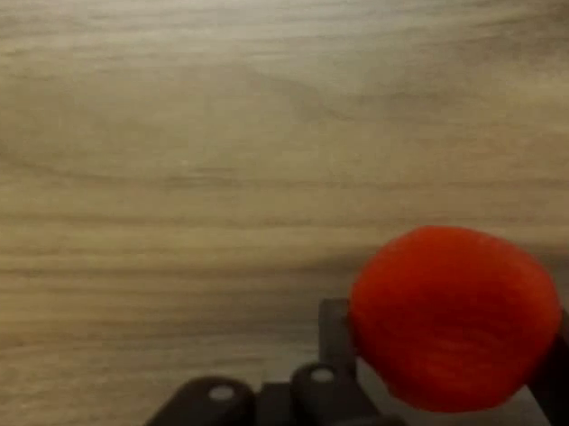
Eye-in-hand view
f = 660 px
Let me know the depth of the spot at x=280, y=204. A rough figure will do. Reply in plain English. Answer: That's 19 cm.
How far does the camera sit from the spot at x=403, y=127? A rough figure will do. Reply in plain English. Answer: 18 cm.
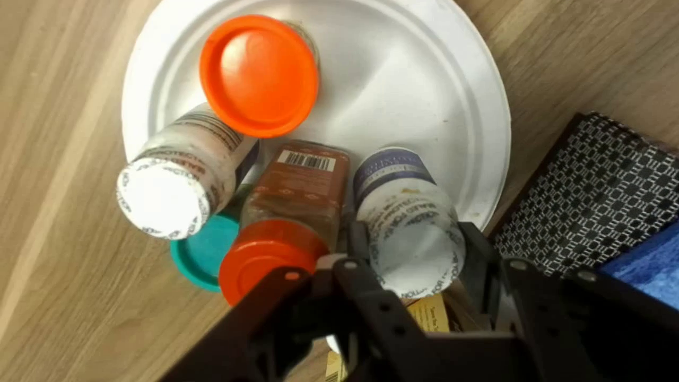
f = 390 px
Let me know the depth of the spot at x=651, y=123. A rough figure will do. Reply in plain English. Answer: That's 21 cm.
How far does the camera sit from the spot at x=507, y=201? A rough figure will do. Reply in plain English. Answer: 24 cm.
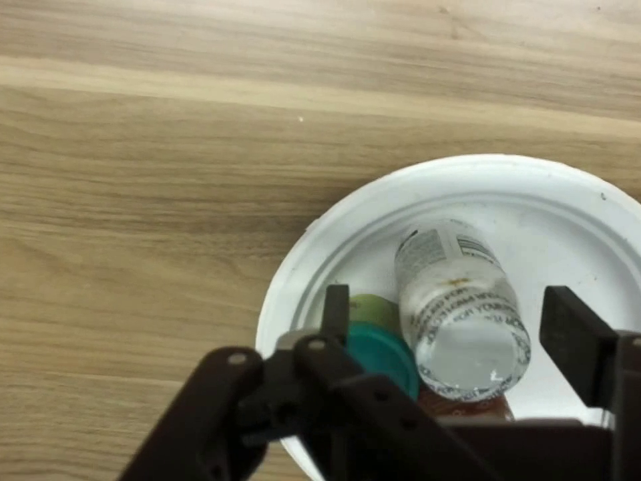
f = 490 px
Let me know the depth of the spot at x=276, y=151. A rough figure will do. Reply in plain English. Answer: That's 23 cm.
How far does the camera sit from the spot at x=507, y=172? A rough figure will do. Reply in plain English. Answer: 20 cm.
